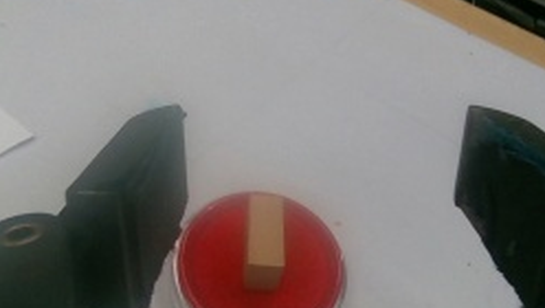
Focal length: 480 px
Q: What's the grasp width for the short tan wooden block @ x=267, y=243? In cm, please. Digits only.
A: 1.5
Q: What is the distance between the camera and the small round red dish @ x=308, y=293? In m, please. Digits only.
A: 0.209
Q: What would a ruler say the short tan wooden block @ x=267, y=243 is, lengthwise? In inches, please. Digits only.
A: 1.6
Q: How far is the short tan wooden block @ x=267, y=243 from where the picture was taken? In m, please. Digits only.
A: 0.197
